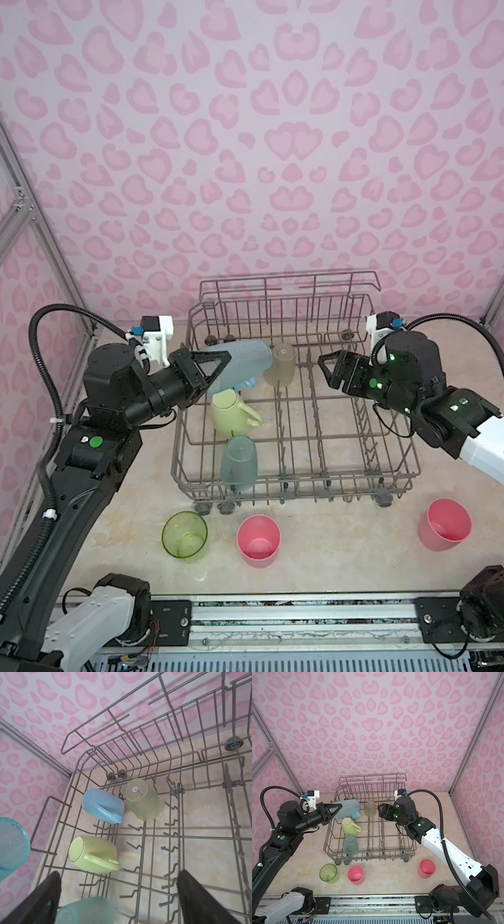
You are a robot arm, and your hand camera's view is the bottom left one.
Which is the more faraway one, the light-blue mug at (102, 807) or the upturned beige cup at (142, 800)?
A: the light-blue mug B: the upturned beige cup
A
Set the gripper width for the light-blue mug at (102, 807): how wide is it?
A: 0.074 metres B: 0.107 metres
A
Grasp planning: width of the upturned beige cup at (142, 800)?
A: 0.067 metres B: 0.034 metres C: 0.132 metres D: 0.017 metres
A
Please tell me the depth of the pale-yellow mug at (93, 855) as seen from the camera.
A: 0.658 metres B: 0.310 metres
B
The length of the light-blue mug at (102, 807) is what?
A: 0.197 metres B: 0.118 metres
B
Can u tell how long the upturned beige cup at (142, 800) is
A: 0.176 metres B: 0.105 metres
B
